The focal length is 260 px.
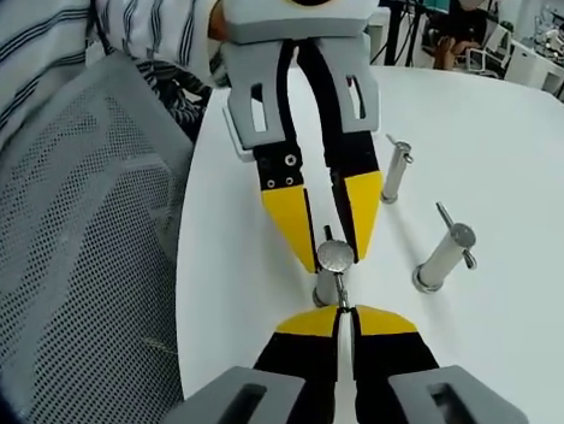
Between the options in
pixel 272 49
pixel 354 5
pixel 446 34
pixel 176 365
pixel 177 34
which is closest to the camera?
pixel 354 5

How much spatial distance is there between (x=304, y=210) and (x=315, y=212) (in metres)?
0.111

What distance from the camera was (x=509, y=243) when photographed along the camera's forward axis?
177 millimetres

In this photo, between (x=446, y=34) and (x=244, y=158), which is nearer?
(x=244, y=158)

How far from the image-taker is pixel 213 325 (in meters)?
0.173

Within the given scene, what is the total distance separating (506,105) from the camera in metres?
0.368

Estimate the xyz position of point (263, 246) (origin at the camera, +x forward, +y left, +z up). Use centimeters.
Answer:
(21.3, 1.6, -2.9)

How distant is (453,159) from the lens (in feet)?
0.851

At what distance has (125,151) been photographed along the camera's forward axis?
22.6cm

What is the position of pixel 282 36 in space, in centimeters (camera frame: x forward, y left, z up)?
(11.1, 0.4, 9.1)

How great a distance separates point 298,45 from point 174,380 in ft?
0.884

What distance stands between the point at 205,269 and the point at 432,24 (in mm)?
2235

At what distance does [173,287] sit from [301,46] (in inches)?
9.32

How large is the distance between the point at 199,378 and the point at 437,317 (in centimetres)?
18.0

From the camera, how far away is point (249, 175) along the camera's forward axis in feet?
0.884

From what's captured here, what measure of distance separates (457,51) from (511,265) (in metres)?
2.175

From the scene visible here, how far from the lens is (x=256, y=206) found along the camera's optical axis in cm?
24.1

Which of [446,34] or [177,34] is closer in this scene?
[177,34]

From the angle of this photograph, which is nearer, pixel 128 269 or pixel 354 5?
pixel 354 5

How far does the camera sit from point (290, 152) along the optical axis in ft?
0.393

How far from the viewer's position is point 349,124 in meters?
0.122

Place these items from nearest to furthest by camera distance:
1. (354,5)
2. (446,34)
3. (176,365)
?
(354,5)
(176,365)
(446,34)

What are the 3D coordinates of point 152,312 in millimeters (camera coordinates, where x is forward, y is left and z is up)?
(195, 120, -90)
